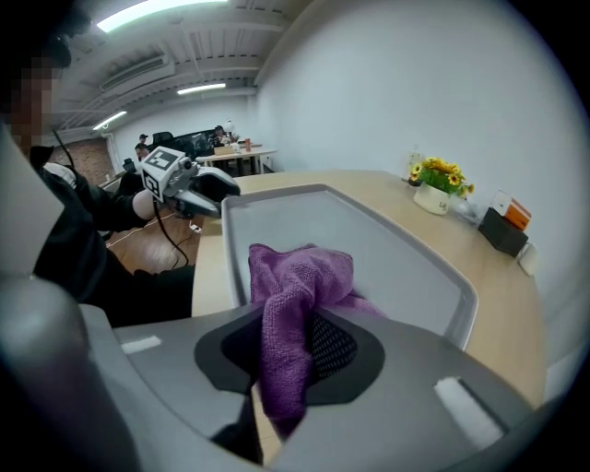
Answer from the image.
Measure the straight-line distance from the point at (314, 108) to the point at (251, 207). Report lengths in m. roughly 1.696 metres
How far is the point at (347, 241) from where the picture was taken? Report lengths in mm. roughly 199 millimetres
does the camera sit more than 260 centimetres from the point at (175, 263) no
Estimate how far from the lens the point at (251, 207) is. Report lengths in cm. roughly 27.0 centimetres
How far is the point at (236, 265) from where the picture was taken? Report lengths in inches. roughly 6.1 inches
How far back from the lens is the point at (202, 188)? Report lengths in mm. roughly 269 millimetres
